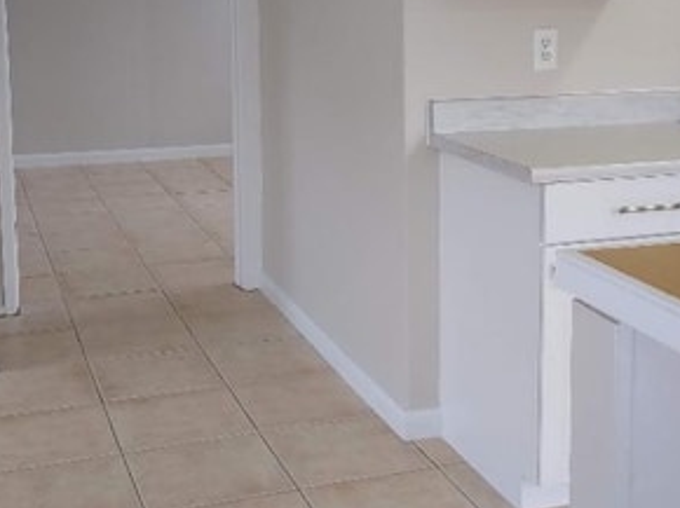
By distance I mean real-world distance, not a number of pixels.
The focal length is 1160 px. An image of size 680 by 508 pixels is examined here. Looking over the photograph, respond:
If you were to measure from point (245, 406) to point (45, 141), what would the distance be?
4.52 metres

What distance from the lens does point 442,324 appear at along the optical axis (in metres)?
3.35

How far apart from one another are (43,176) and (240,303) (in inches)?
125

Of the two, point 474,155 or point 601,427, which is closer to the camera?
point 601,427

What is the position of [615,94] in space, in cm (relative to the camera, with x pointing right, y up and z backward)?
(80, 46, -333)

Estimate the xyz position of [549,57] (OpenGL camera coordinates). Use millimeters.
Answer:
(599, 561, -3256)

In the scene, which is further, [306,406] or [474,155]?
[306,406]

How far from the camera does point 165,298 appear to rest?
190 inches

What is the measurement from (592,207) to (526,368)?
0.43 m

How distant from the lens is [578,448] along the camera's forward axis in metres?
1.70

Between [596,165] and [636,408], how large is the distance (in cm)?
122

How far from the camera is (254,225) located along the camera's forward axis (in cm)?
491

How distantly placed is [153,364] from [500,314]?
1.55 meters

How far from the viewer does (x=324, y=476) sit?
3203mm

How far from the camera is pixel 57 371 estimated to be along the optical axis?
13.2ft

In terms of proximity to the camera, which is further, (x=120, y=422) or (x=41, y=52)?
(x=41, y=52)

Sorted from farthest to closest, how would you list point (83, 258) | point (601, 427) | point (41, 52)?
point (41, 52) → point (83, 258) → point (601, 427)

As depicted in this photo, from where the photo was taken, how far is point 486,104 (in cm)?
323

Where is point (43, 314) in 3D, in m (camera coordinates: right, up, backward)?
(-1.17, -0.23, -4.64)

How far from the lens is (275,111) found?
4.55 meters

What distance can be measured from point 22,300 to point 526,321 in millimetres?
2664

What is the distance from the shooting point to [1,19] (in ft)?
14.3

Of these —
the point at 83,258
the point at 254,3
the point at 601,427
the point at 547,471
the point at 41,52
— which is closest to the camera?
the point at 601,427
